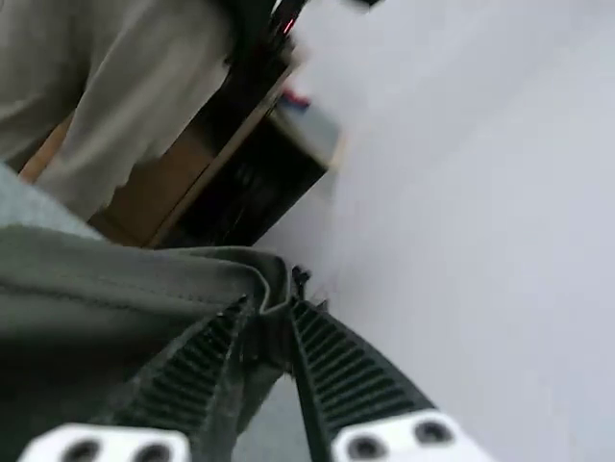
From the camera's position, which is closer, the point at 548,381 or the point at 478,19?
the point at 548,381

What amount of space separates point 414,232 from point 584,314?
0.472 meters

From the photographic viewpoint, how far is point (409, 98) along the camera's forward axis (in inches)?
55.43

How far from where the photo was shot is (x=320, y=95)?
1.710 meters

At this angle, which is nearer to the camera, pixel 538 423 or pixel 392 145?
pixel 538 423

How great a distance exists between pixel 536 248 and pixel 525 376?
233 millimetres

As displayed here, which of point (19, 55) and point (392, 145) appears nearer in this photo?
point (19, 55)

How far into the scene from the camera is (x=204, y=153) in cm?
113.1

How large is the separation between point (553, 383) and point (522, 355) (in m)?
0.067

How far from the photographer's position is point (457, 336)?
0.805 m

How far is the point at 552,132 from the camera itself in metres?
0.898

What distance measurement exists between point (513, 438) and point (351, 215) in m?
0.820

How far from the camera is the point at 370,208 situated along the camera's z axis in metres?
1.296

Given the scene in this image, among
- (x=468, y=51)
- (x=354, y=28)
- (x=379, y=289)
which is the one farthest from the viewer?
(x=354, y=28)

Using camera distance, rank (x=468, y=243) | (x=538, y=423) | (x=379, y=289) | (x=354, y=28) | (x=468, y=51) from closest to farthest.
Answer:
(x=538, y=423) → (x=468, y=243) → (x=379, y=289) → (x=468, y=51) → (x=354, y=28)

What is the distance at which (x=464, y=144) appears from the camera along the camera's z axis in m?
1.104

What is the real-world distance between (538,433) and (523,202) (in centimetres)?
43.3

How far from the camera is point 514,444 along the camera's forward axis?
0.616m

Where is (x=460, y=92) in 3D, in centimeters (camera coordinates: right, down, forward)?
(44.6, -36.8, 123.2)

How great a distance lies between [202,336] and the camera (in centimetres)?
10.4

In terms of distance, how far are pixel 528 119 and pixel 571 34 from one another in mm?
242

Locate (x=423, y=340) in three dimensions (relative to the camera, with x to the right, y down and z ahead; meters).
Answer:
(0.241, 0.231, 0.870)

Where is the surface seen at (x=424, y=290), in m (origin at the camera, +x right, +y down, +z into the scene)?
(0.264, 0.143, 0.945)
